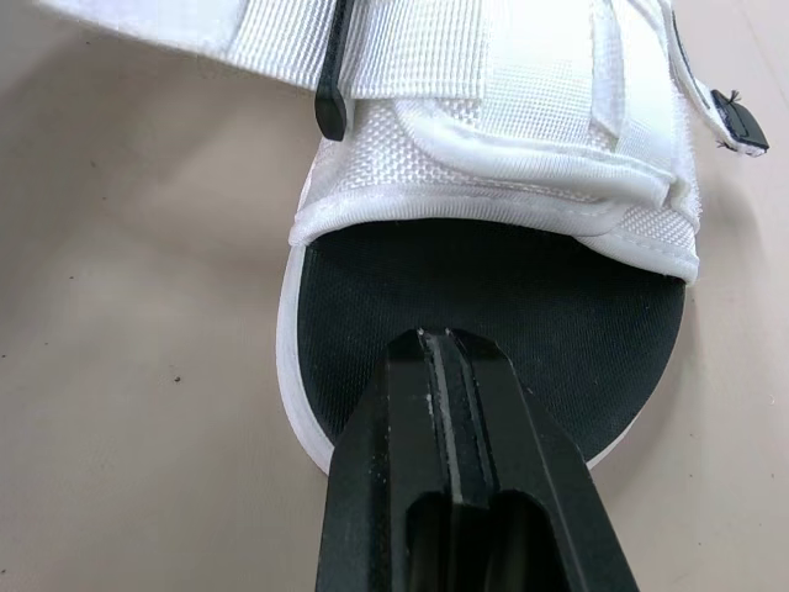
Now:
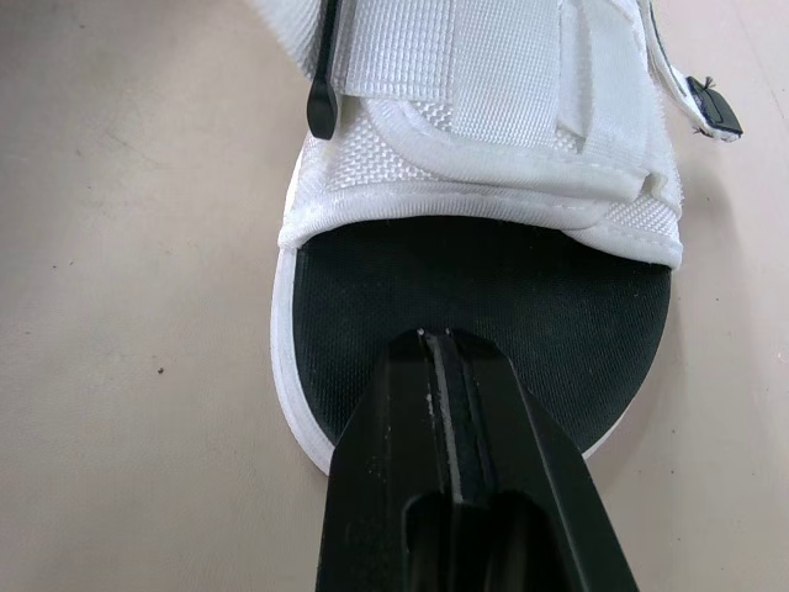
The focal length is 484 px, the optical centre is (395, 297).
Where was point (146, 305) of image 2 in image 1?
[161, 314]
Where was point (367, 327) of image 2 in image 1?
moved
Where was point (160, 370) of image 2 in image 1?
[177, 379]
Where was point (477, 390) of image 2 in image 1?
on the gripper
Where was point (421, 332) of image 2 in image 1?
on the gripper
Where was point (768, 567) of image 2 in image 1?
out of view
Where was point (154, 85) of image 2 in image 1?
[168, 97]
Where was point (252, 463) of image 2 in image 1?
[267, 471]
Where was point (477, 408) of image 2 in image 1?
on the gripper
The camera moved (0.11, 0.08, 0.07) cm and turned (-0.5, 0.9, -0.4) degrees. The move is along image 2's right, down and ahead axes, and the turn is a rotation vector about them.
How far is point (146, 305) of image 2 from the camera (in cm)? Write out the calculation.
Same point in image 1: (161, 314)
Lens distortion: small
Without the rotation = (161, 314) rotated by (0.5, -0.9, 0.4) degrees = (152, 308)
Shift in x = 152 - 146 = 6 px, too small to triangulate
Depth ≈ 10.2 cm
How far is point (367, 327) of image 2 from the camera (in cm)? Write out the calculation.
Same point in image 1: it moved, so can't triangulate
Depth ≈ 9.6 cm
